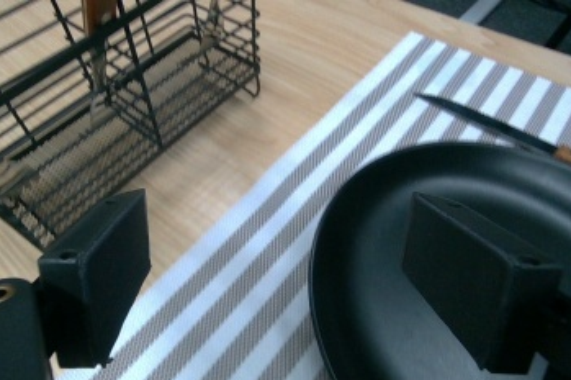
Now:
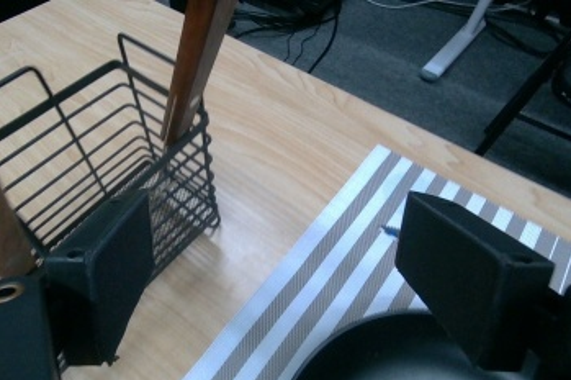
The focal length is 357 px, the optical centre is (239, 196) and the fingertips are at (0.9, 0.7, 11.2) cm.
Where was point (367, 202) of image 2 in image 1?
[401, 75]
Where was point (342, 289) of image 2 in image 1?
[380, 141]
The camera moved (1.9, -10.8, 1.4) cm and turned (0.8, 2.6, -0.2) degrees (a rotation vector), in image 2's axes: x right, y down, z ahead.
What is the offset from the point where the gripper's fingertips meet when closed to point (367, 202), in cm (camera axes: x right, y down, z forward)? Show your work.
In image 1: (401, 75)
Lens distortion: small
With the camera's turn undone = (401, 75) rotated by (-0.8, -2.6, 0.2) degrees = (382, 83)
Parallax in y = 83 - 202 = -119 px
Pixels from centre = 83 - 196 = -113 px
Depth = (focal length × move down - pixels from centre × move ahead) / parallax = (357 × (-10.8) - (-113) × 1.4) / (-119) = (-3855.6 - (-158.2)) / (-119) = -3697.4 / (-119) = 31.1 cm
Right of the camera = (x - centre x) × depth / focal length = (367 - 239) × 31.1 / 357 = 11.2 cm
Down from the camera = (y - centre y) × depth / focal length = (202 - 196) × 31.1 / 357 = 0.5 cm
From the fingertips = (right, down, depth) - fingertips = (11.2, 0.5, 31.1) - (0.9, 0.7, 11.2) = (10.3, -0.2, 19.9) cm
Between the fingers? no
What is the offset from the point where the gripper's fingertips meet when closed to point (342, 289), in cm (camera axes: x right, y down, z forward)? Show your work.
In image 1: (380, 141)
Lens distortion: small
With the camera's turn undone = (380, 141) rotated by (-0.8, -2.6, 0.2) degrees = (362, 147)
Parallax in y = 147 - 289 = -142 px
Pixels from centre = 147 - 196 = -49 px
Depth = (focal length × move down - pixels from centre × move ahead) / parallax = (357 × (-10.8) - (-49) × 1.4) / (-142) = (-3855.6 - (-68.6)) / (-142) = -3787 / (-142) = 26.7 cm
Right of the camera = (x - centre x) × depth / focal length = (342 - 239) × 26.7 / 357 = 7.7 cm
Down from the camera = (y - centre y) × depth / focal length = (289 - 196) × 26.7 / 357 = 7.0 cm
From the fingertips = (right, down, depth) - fingertips = (7.7, 7.0, 26.7) - (0.9, 0.7, 11.2) = (6.8, 6.3, 15.5) cm
Between the fingers? no
